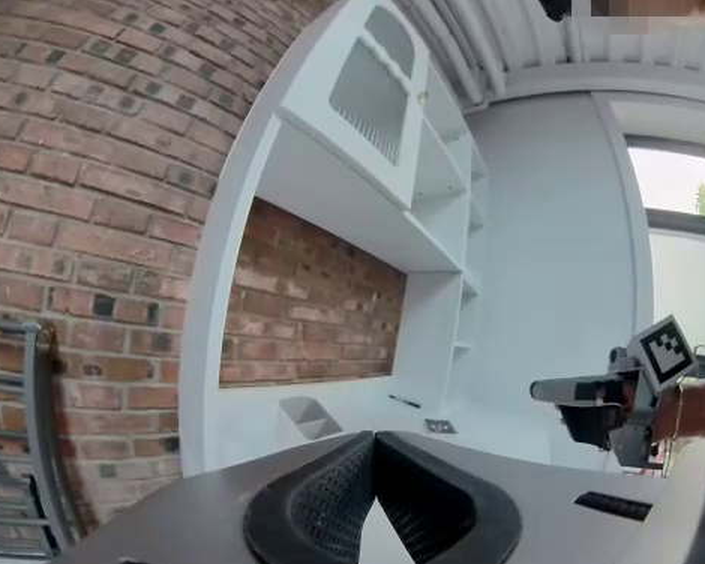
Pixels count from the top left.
* **relative depth point x=513, y=323 wrt point x=282, y=218:** 30cm
* **point x=471, y=236 camera depth:** 102cm
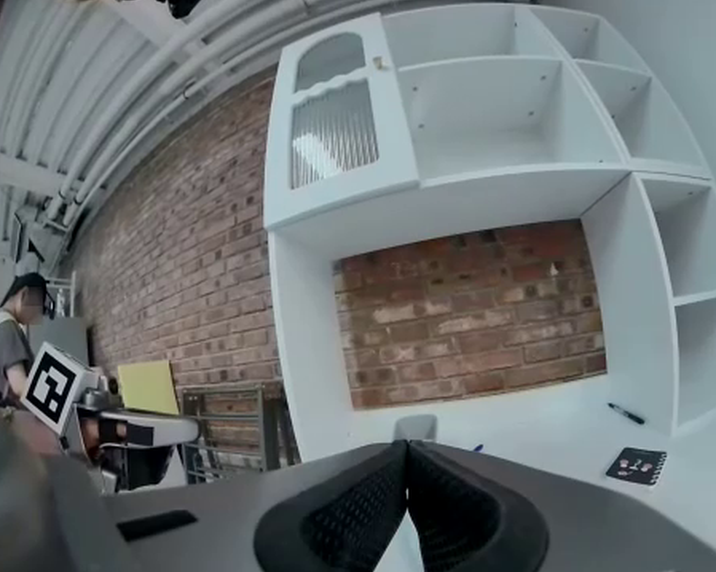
* **relative depth point x=396, y=244 wrt point x=440, y=179:** 26cm
* **point x=361, y=316 camera depth:** 72cm
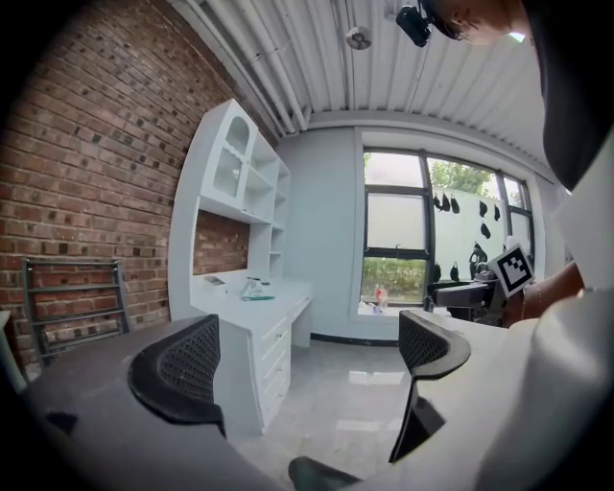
* **relative depth point x=399, y=184 wrt point x=253, y=339:** 129cm
* **point x=294, y=338 camera depth:** 143cm
